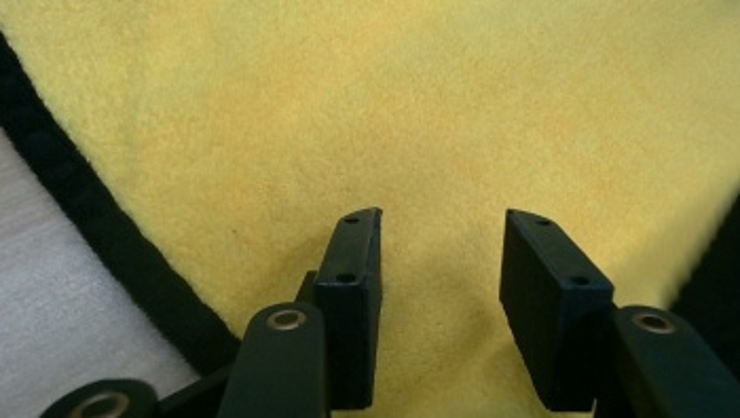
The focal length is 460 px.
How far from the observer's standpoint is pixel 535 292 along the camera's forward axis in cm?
8.0

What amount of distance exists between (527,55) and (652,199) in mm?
69

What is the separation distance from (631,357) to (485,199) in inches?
3.11

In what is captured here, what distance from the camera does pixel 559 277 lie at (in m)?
0.073

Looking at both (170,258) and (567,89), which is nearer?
(170,258)

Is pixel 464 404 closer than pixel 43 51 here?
Yes

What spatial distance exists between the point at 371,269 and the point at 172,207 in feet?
0.165

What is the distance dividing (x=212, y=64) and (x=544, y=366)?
0.363 ft

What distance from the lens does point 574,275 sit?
0.239ft

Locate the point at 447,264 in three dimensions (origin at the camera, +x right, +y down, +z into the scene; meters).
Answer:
(0.020, 0.014, 0.116)

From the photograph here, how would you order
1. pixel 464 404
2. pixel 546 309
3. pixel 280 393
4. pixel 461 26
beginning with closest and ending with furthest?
pixel 280 393, pixel 546 309, pixel 464 404, pixel 461 26

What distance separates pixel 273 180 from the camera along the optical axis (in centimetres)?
11.3

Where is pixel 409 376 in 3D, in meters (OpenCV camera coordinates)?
(0.009, 0.036, 0.098)

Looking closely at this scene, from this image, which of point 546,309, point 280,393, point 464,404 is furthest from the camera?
point 464,404

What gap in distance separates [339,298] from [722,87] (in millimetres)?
216

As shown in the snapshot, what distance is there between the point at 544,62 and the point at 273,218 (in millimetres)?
122

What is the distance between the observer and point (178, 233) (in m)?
0.102

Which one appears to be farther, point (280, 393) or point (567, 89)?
point (567, 89)

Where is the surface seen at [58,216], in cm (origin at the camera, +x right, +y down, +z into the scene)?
(-6.8, 0.2, 10.4)

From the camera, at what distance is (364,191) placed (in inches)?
4.77

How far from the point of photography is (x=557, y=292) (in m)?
0.072

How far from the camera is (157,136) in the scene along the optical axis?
0.110 meters

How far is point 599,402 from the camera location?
69 millimetres
